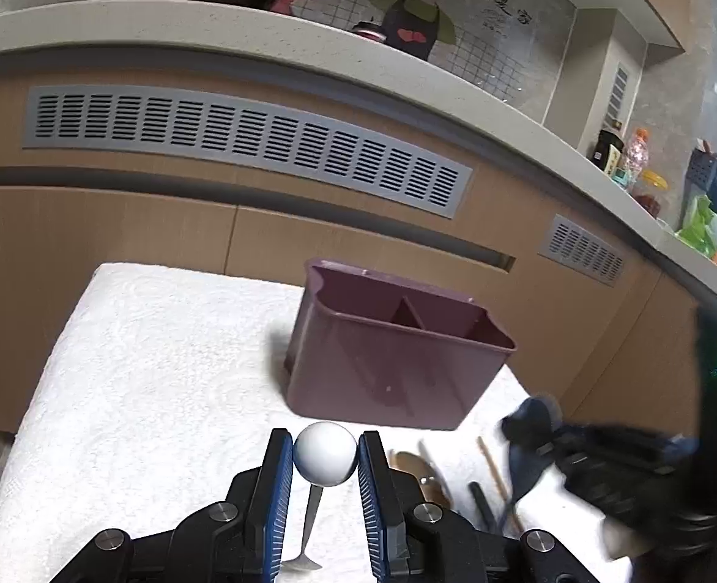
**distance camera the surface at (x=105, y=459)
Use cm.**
19.1 cm.

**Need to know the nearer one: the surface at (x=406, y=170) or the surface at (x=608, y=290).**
The surface at (x=406, y=170).

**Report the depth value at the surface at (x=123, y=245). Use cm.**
41.2 cm.

